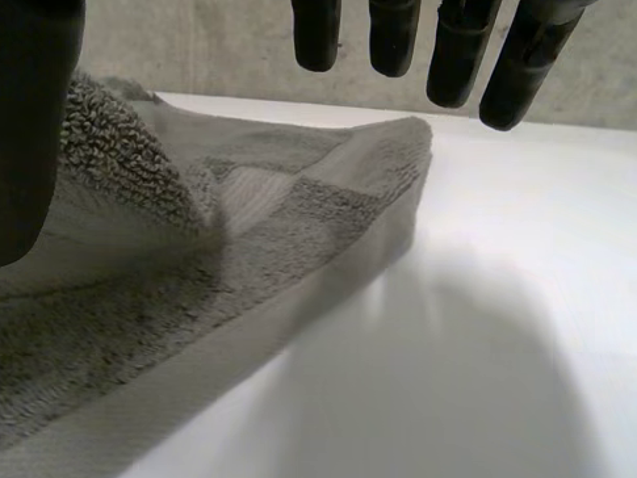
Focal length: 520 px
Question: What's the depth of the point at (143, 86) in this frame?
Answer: roughly 75.0 centimeters

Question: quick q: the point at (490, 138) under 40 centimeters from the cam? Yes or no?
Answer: no

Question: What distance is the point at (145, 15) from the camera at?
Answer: roughly 71.2 centimeters

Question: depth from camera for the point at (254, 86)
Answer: roughly 72.0 centimeters

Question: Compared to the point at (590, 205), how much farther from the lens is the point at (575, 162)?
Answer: roughly 10.1 centimeters

